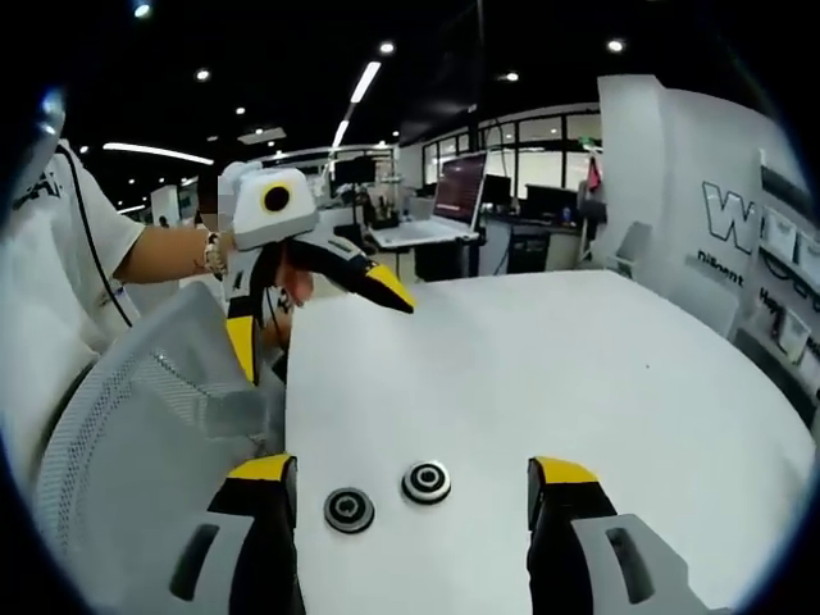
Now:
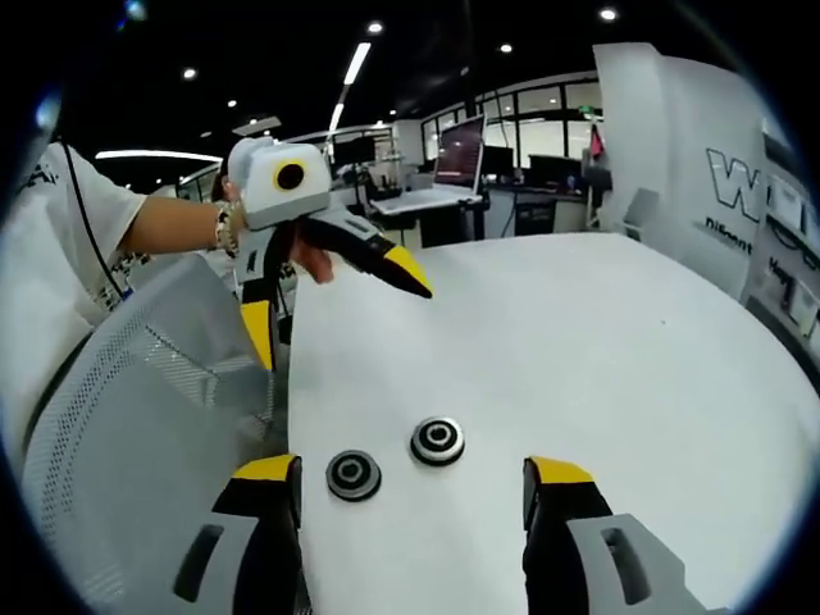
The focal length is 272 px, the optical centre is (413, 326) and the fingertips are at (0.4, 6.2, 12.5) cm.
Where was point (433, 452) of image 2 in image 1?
[423, 493]
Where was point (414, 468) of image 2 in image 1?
[404, 506]
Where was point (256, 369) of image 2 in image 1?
[251, 394]
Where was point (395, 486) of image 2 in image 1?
[387, 522]
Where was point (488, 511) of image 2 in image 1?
[473, 545]
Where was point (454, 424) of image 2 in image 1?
[442, 468]
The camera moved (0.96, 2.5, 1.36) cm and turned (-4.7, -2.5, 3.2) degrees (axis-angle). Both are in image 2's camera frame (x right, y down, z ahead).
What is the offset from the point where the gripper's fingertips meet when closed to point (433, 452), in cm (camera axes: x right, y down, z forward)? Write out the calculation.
In image 1: (423, 493)
Lens distortion: too large to triangulate
Estimated depth ≈ 19.6 cm
Right of the camera ≈ 1.6 cm
Down from the camera ≈ 9.9 cm
From the fingertips = (right, down, depth) − fingertips = (1.6, 9.9, 19.6) − (0.4, 6.2, 12.5) = (1.2, 3.7, 7.1) cm
Between the fingers? no
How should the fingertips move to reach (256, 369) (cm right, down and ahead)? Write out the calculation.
In image 1: (251, 394)
Lens distortion: too large to triangulate
Estimated depth ≈ 29.0 cm
Right of the camera ≈ -19.2 cm
Down from the camera ≈ 5.2 cm
From the fingertips = (right, down, depth) − fingertips = (-19.2, 5.2, 29.0) − (0.4, 6.2, 12.5) = (-19.6, -1.0, 16.5) cm
Between the fingers? no
